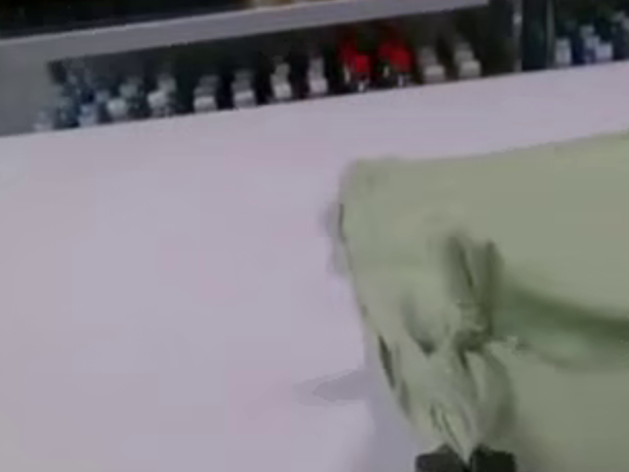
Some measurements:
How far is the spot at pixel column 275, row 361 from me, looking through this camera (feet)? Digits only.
1.1
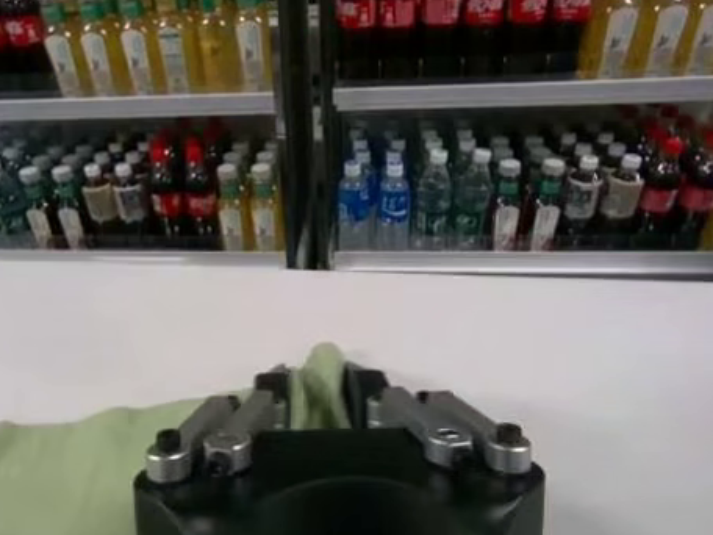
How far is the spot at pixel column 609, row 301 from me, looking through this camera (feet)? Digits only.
0.9
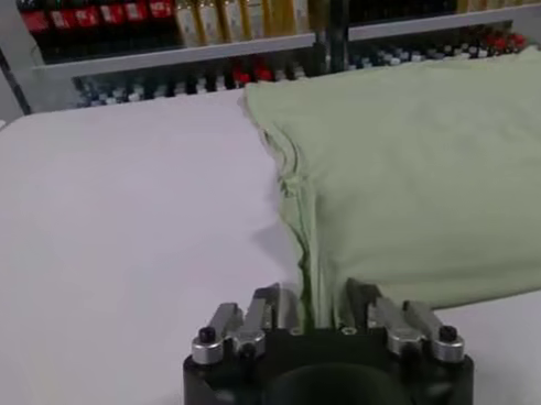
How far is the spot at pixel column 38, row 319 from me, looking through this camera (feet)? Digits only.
0.8
